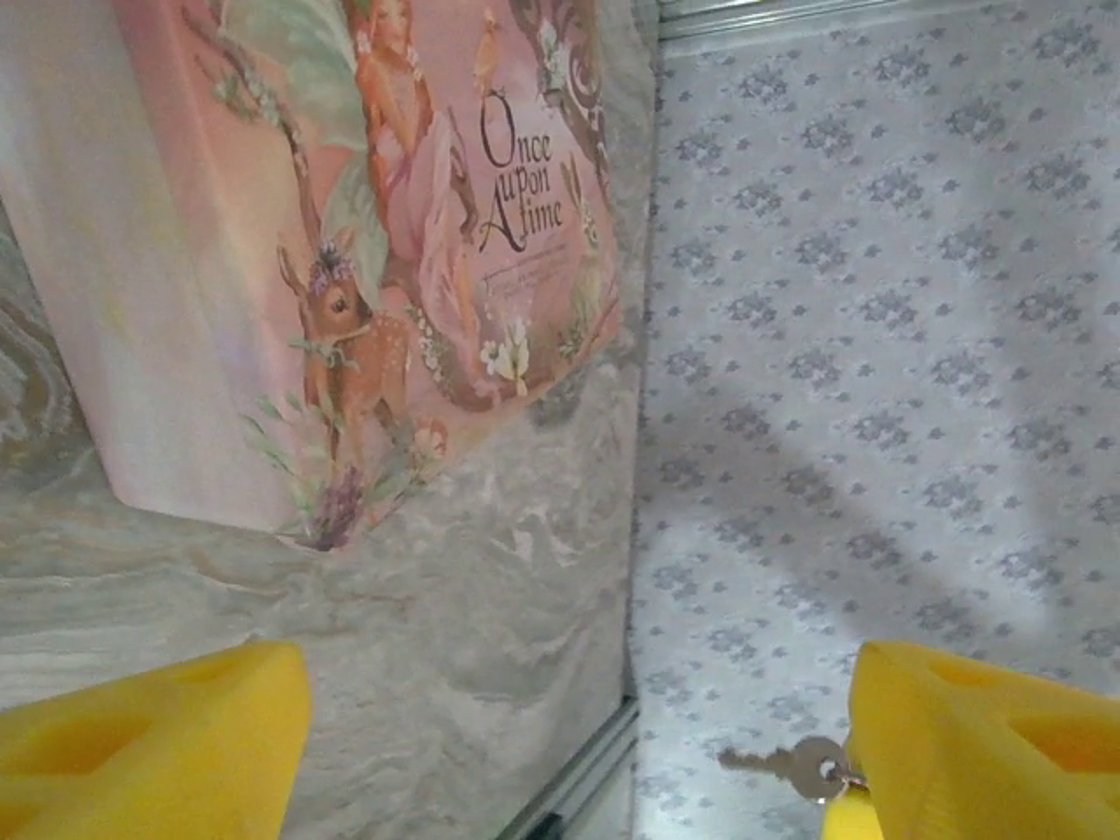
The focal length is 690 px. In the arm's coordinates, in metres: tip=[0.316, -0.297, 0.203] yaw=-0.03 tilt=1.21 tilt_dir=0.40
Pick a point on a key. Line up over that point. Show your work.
Key: pixel (791, 763)
Going straight down, the gripper lands: left of the picture
Gap right in the picture ≈ 0.081 m
Gap up in the picture ≈ -0.050 m
Picture right, in the arm's axes = (cos(yaw), sin(yaw)) = (cos(-0.03), sin(-0.03)) = (1.000, -0.030)
Picture up, in the arm's axes = (-sin(yaw), cos(yaw)) = (0.030, 1.000)
Move = gap right × picture right + gap up × picture up = 0.081 × (1.000, -0.030) + (-0.050) × (0.030, 1.000) = (0.080, -0.052) m
New position = tip + move = (0.316, -0.297) + (0.080, -0.052) = (0.396, -0.349) m
Length of the move = √(0.080² + (-0.052)²) = 0.095 m
Lined up before moving (within 0.02 m)? 0.095 ≥ 0.02, so no
